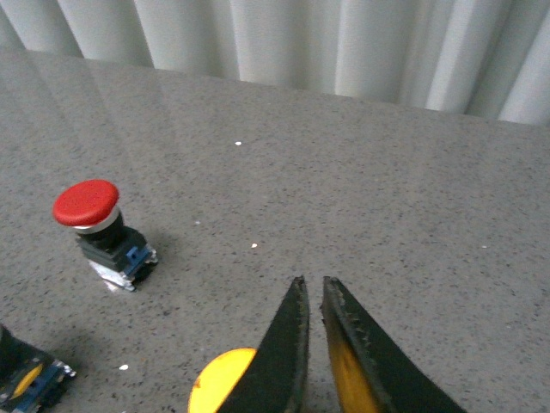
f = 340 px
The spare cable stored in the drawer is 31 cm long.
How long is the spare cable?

31 cm

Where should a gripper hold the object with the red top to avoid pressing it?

By the sides of its body

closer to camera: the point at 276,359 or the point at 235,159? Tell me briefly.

Should be the point at 276,359.

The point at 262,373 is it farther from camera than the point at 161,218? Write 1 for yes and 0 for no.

0

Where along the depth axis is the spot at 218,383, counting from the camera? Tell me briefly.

The camera is 14 cm from the spot at 218,383.

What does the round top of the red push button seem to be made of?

Red plastic

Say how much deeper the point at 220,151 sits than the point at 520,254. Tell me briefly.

About 13 cm.

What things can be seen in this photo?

A red push button, part of another black and blue device, a round yellow object, dark gripper fingers, a speckled grey surface and a pale ridged backdrop.

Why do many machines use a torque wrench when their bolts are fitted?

It lets each bolt be tightened to a set torque, so it is neither too loose nor overtightened.

